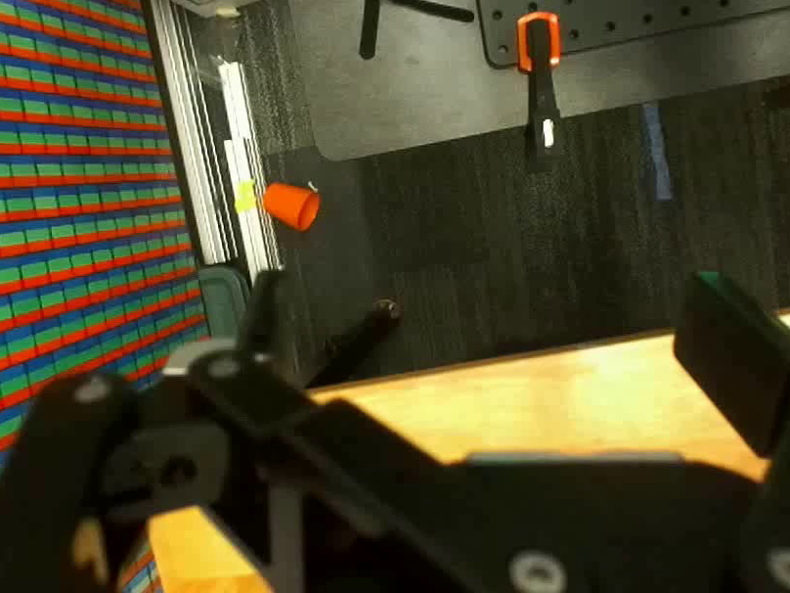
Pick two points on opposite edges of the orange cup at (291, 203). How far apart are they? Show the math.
Actual span ≈ 10.9 cm
Edge pixels: (266, 191), (316, 216)
Span in pixels = √((316 - 266)² + (216 - 191)²) = 56 px
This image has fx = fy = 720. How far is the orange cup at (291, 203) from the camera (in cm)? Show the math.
Distance = focal length × actual span / span in pixels = 720 × 10.9 / 56 = 140.1 cm
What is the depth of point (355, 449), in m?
0.088
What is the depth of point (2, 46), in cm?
93.4
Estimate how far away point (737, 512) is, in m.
0.085
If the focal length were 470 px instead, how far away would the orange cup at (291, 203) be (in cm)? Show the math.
Distance = focal length × actual span / span in pixels = 470 × 10.9 / 56 = 91.5 cm
